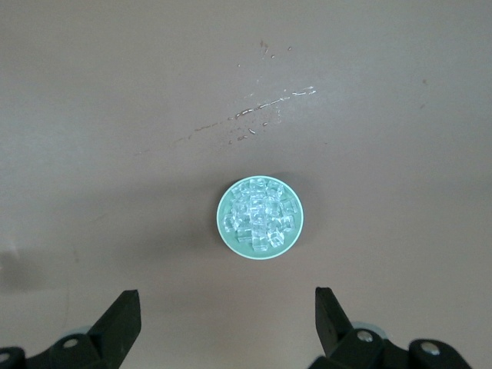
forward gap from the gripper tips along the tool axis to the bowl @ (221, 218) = 12 inches.
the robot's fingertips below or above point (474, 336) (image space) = Above.
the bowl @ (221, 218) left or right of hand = Left.
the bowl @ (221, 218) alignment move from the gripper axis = 1 inch to the left / 1 inch down.
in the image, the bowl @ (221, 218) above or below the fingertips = Above.
